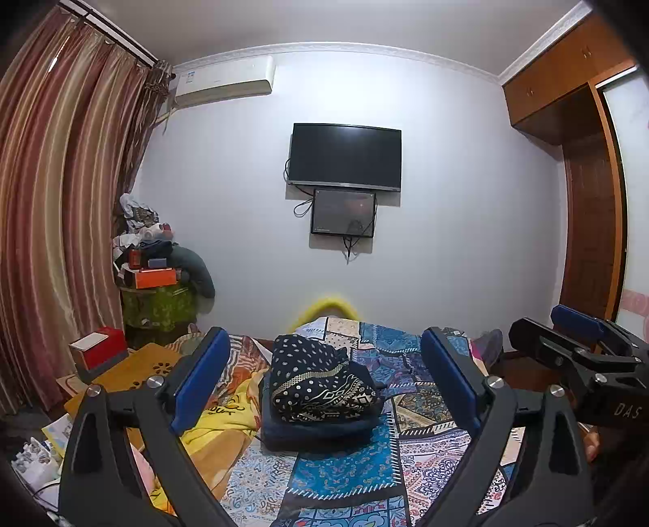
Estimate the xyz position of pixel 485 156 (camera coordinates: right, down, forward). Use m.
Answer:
(1.256, -0.827, 1.538)

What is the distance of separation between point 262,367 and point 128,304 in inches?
42.19

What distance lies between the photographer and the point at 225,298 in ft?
5.638

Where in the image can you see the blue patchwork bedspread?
[345,474]

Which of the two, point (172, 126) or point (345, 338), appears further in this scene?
point (172, 126)

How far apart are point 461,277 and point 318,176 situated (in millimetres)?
1242

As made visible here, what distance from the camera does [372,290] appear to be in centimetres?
168.1

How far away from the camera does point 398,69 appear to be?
148.6 centimetres

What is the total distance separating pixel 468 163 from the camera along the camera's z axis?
155.2 cm

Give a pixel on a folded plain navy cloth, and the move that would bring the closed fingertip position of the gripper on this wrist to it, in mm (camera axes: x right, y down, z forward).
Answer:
(320, 431), offset (-10, 303, 279)

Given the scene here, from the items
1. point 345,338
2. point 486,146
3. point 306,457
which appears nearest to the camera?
point 306,457

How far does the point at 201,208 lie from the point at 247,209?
1.214 ft

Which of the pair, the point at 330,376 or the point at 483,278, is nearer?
the point at 330,376

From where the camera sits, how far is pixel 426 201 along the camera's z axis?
62.83 inches

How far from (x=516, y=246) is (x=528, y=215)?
0.319 meters

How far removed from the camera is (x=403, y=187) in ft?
5.225

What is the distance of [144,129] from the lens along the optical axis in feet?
4.729

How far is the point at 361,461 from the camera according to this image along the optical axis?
393mm

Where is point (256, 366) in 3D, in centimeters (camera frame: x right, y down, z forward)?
(-30.5, 46.8, 101.0)
